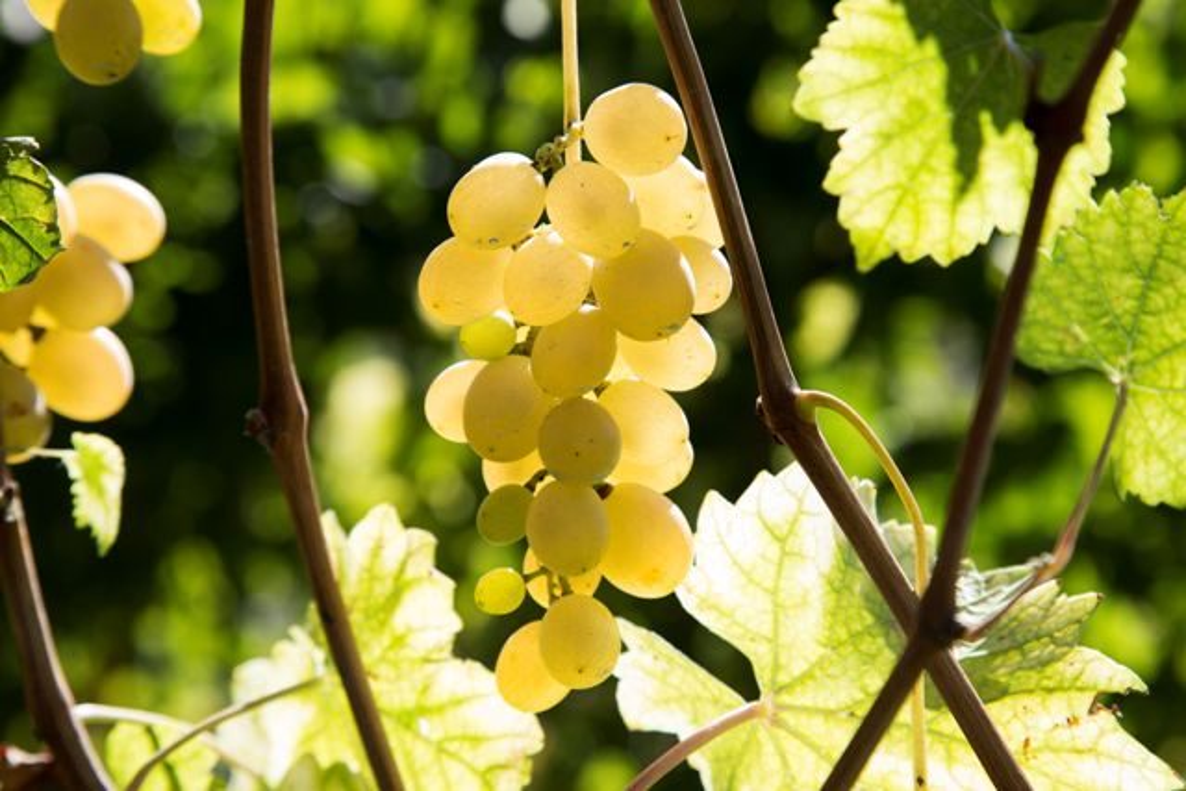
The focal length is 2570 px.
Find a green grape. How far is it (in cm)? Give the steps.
Position in the image: (645, 541)
Endpoints: (634, 484), (655, 597)
Apparent size = √((655 − 634)² + (597 − 484)²) = 115 px
Actual size ≈ 1.8 cm
Distance = focal length × actual size ÷ apparent size = 2570 × 1.8 ÷ 115 = 40.2 cm
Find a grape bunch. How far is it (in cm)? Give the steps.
Position in the image: (580, 373)
Endpoints: (558, 701), (603, 95)
Apparent size = √((603 − 558)² + (701 − 95)²) = 608 px
Actual size ≈ 9.7 cm
Distance = focal length × actual size ÷ apparent size = 2570 × 9.7 ÷ 608 = 41.0 cm
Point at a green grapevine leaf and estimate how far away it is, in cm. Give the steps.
Position in the image: (97, 486)
Endpoints: (89, 434), (104, 552)
Apparent size = √((104 − 89)² + (552 − 434)²) = 119 px
Actual size ≈ 2.2 cm
Distance = focal length × actual size ÷ apparent size = 2570 × 2.2 ÷ 119 = 47.5 cm
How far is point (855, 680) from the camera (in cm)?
43.7
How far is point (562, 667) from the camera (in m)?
0.408
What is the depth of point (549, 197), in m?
0.401
